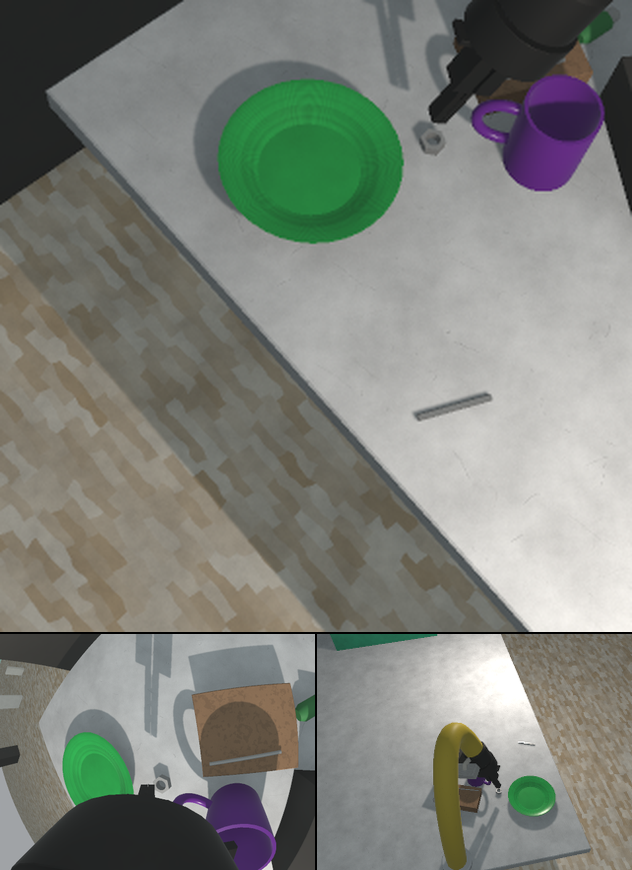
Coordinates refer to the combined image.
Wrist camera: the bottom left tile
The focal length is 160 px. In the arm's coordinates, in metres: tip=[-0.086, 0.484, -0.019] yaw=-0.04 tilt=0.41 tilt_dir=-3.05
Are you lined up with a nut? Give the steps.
Nut: at (160, 788)
Where the gripper would land: (162, 778)
Error right in the image ≈ 0.000 m
Error up in the image ≈ -0.011 m
Image right, in the arm's axes = (cos(yaw), sin(yaw)) = (cos(-0.04), sin(-0.04)) = (0.999, -0.040)
Image up, in the arm's axes = (-sin(yaw), cos(yaw)) = (0.040, 0.999)
Move = error right × image right + error up × image up = 0.000 × (0.999, -0.040) + (-0.011) × (0.040, 0.999) = (0.000, -0.011) m
Goal = tip + move = (-0.086, 0.484) + (0.000, -0.011) = (-0.086, 0.473) m
Distance to move = √(0.000² + (-0.011)²) = 0.011 m
Lined up (within 0.02 m)? 0.011 < 0.02, so yes
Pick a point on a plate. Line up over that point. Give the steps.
Plate: at (93, 768)
Where the gripper would land: (162, 778)
Error right in the image ≈ -0.114 m
Error up in the image ≈ 0.000 m
Image right, in the arm's axes = (cos(yaw), sin(yaw)) = (cos(-0.04), sin(-0.04)) = (0.999, -0.040)
Image up, in the arm's axes = (-sin(yaw), cos(yaw)) = (0.040, 0.999)
Move = error right × image right + error up × image up = -0.114 × (0.999, -0.040) + 0.000 × (0.040, 0.999) = (-0.114, 0.005) m
Goal = tip + move = (-0.086, 0.484) + (-0.114, 0.005) = (-0.200, 0.489) m
Distance to move = √((-0.114)² + 0.005²) = 0.114 m
Lined up to begin with (within 0.02 m)? 0.114 ≥ 0.02, so no
